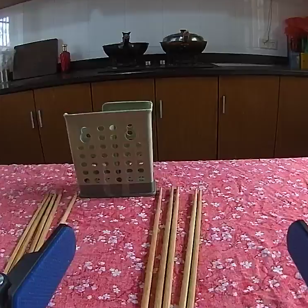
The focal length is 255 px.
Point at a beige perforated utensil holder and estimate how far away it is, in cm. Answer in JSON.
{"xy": [113, 151], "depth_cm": 38.1}
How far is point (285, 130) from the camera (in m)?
1.673
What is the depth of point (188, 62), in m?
1.684
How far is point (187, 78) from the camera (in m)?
1.477
